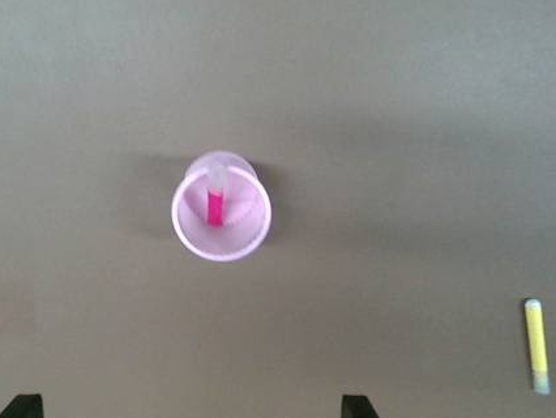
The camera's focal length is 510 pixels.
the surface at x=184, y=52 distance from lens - 512 mm
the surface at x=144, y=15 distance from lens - 498 mm
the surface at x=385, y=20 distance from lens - 528 mm
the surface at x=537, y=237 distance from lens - 611 mm
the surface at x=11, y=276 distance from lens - 549 mm
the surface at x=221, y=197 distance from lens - 484 mm
